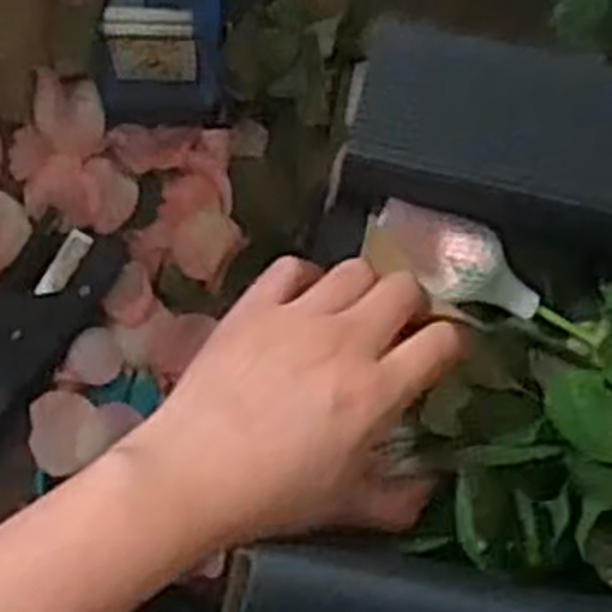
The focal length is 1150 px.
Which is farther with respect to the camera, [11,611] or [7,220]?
[7,220]

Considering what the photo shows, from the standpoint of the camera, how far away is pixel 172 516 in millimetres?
413

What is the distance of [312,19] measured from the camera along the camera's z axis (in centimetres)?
61.1

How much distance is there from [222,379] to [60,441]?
18.0cm

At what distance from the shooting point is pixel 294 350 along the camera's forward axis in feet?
1.474

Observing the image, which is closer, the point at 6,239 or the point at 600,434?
the point at 600,434

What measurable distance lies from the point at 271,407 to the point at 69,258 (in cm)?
20.7

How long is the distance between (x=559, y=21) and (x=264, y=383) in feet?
0.878

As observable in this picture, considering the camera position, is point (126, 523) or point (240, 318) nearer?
point (126, 523)

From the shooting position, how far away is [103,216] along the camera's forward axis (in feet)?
1.990

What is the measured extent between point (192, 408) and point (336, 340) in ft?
0.208

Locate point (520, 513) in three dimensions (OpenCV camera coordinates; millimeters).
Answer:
(86, 84, 470)

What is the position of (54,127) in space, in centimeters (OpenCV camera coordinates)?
(-13.5, -9.6, 60.9)

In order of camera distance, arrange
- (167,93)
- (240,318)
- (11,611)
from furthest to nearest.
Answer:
(167,93) → (240,318) → (11,611)

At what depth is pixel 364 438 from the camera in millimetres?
437

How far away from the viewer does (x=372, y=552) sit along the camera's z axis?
1.568 ft

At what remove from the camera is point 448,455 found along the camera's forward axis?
1.582ft

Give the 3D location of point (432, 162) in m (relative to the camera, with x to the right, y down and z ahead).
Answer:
(0.049, -0.057, 0.457)

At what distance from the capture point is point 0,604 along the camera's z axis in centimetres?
38.7

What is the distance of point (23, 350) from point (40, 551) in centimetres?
21.6

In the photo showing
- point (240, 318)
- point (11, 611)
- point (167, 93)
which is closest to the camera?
point (11, 611)

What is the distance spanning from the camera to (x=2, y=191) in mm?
614

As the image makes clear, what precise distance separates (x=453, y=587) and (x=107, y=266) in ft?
0.834
